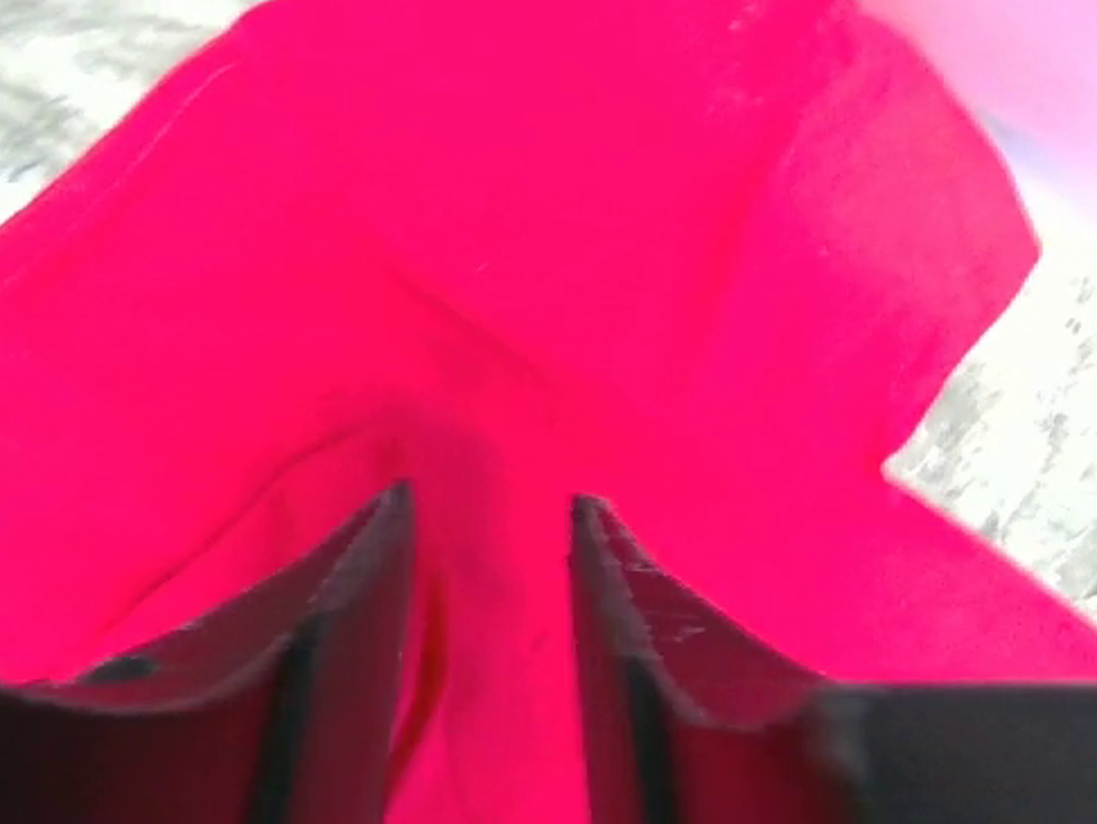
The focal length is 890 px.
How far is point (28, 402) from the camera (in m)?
0.185
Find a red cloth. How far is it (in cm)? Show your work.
Location: (569, 197)
Opposite edges: (228, 35), (583, 780)
Size in pixels = √((583 - 228)² + (780 - 35)²) = 825 px
Real size ≈ 20.7 cm
Distance from the camera = focal length · real size / size in pixels = 890 · 20.7 / 825 = 22.3 cm
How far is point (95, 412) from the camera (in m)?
0.190
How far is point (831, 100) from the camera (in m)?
0.247
